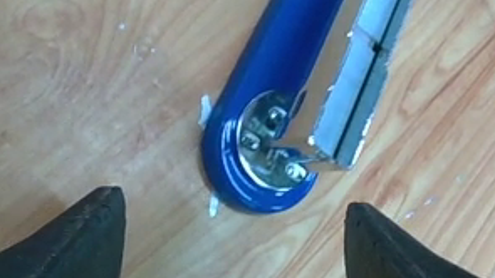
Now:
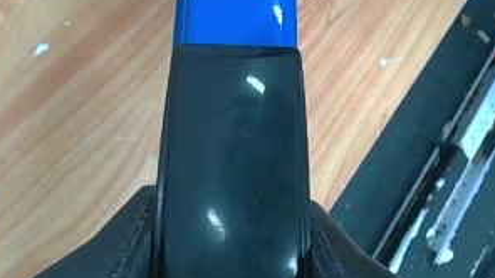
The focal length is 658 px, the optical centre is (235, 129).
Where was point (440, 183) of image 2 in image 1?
out of view
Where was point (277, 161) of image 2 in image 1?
moved
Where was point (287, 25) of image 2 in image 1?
moved
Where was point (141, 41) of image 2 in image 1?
out of view
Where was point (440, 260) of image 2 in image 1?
out of view
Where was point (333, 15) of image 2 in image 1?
out of view
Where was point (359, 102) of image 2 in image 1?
out of view
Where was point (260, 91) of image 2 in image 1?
out of view
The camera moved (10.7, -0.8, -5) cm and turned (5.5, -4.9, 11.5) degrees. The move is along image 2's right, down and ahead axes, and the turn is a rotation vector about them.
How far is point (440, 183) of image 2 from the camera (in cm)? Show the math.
Same point in image 1: out of view, so can't triangulate
Estimated depth: about 32.3 cm
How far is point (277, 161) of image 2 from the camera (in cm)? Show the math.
Same point in image 1: it moved, so can't triangulate
Estimated depth: about 12.3 cm
